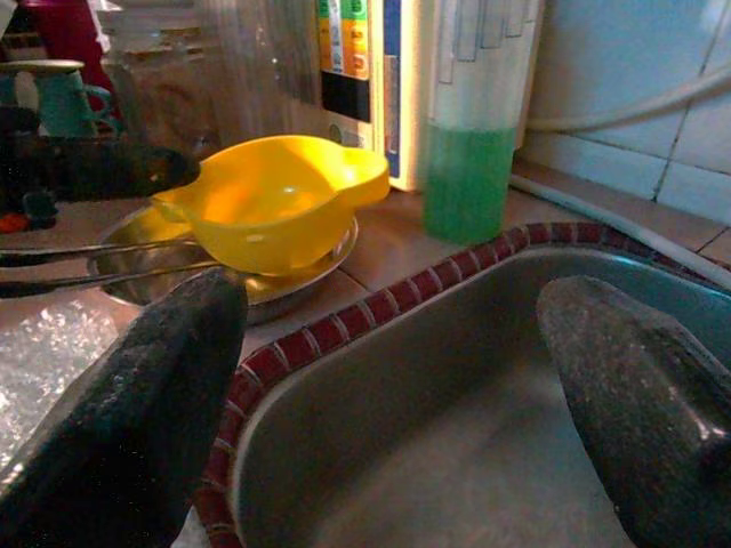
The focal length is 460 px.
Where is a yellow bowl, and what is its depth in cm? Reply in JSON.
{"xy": [270, 202], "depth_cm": 31.1}
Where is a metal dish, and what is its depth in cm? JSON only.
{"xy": [275, 296], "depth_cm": 25.0}
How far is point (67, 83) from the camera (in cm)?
43.4
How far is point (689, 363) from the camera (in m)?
0.062
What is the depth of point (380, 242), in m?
0.337
